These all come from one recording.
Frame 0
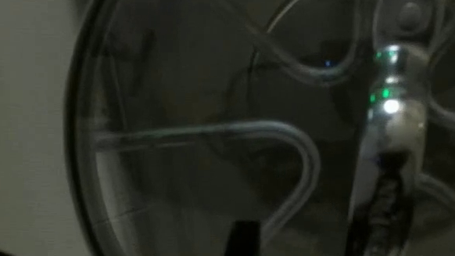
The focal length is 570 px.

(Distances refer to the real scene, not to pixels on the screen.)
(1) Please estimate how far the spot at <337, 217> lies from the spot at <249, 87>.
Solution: 6.2 cm
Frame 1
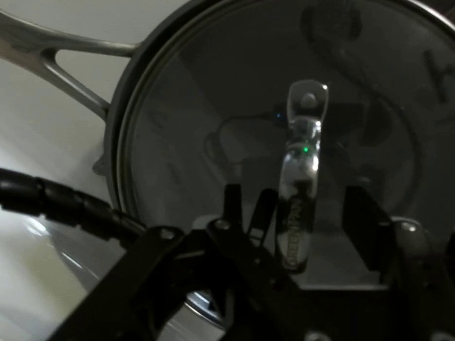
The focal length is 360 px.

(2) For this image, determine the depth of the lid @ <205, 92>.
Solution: 19.0 cm
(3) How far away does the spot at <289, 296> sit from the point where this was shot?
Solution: 8.2 cm
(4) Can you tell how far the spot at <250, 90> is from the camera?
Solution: 18.9 cm
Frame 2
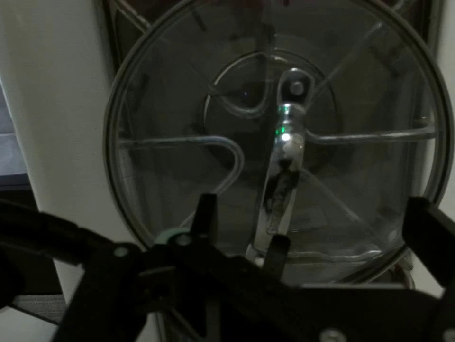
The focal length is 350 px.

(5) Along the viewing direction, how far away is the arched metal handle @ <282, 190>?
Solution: 16.5 cm
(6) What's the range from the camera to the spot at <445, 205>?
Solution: 25.8 cm
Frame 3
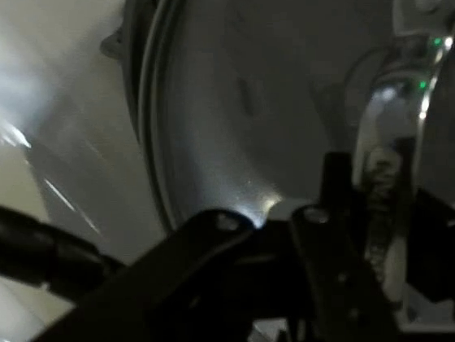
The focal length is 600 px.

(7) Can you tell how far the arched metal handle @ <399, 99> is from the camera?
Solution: 14.5 cm
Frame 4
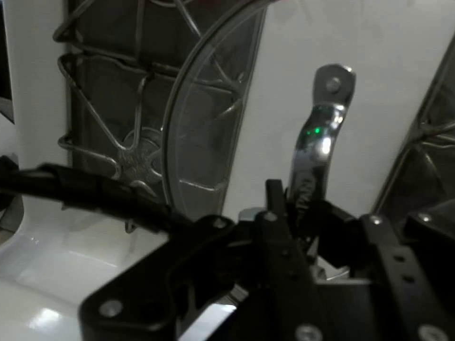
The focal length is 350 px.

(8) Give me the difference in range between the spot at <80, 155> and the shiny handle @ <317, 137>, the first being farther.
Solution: 30.8 cm
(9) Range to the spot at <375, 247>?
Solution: 10.5 cm
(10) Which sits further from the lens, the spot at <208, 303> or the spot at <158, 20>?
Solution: the spot at <158, 20>
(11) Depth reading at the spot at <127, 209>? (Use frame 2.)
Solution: 23.7 cm
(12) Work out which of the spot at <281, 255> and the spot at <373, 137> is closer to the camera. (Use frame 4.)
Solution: the spot at <281, 255>
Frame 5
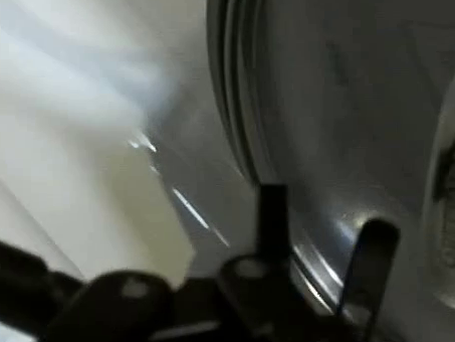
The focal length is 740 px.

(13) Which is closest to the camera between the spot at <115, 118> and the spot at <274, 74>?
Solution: the spot at <274, 74>
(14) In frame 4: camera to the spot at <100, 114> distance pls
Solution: 42.7 cm
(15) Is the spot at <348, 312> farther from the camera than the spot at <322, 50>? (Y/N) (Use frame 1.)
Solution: N
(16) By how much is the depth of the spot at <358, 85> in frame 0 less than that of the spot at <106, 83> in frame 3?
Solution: 12.9 cm
